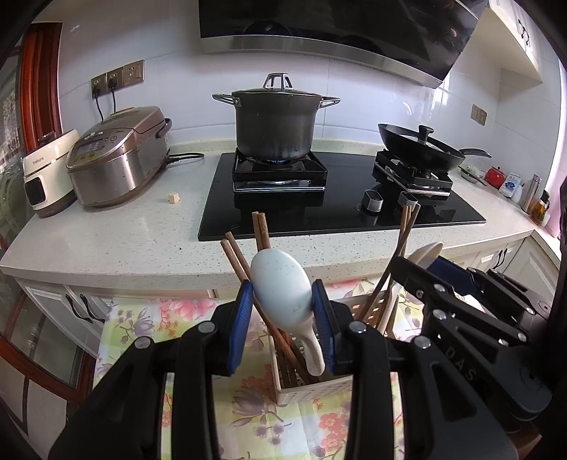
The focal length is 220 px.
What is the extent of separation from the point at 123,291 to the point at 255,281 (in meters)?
0.37

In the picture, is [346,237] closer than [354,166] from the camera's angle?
Yes

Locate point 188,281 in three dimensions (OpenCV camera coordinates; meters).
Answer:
(-0.142, 0.073, 0.304)

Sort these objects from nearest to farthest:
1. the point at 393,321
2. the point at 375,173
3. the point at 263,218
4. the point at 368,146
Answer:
the point at 263,218
the point at 393,321
the point at 375,173
the point at 368,146

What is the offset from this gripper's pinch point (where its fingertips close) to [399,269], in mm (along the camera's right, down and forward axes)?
(84, -9, 9)

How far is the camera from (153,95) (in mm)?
577

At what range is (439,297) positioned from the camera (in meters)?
0.09

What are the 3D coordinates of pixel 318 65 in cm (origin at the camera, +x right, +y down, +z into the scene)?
(13.0, -60.0, 61.0)

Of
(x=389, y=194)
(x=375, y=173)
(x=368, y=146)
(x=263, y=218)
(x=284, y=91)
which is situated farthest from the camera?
(x=368, y=146)

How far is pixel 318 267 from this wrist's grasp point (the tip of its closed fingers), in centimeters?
20.2

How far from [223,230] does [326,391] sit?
294mm

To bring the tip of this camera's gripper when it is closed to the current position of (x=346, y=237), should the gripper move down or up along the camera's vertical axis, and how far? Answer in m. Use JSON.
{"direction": "up", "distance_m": 0.027}

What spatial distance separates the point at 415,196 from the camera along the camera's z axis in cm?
53.2

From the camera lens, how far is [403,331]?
0.32 metres

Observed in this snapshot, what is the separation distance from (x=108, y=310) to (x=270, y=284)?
41.7cm

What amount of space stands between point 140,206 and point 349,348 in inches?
20.86

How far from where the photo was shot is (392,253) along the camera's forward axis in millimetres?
348

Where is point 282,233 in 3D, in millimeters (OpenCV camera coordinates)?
(0, 0, 375)

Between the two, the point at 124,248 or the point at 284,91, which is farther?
the point at 284,91

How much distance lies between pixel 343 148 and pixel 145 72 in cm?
82.8

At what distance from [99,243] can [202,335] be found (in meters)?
0.43

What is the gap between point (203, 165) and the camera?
2.051 feet

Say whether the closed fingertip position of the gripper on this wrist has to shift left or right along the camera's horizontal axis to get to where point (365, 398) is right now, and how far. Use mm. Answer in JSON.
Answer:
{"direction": "right", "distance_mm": 23}

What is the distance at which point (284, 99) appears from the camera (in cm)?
36.7

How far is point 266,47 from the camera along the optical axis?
0.49 metres

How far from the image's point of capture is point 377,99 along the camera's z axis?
0.71 metres

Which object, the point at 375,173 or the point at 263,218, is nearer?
the point at 263,218
